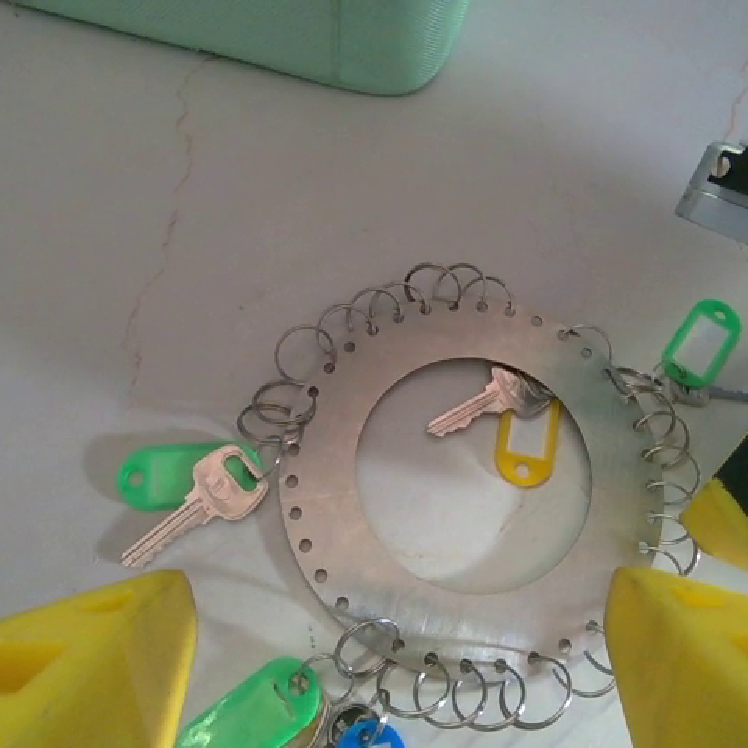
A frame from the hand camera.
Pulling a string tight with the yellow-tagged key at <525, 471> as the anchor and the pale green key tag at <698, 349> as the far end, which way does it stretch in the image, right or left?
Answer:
right
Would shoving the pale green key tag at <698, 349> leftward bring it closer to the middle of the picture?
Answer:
yes
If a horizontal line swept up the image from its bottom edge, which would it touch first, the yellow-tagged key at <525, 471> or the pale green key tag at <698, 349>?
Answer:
the yellow-tagged key
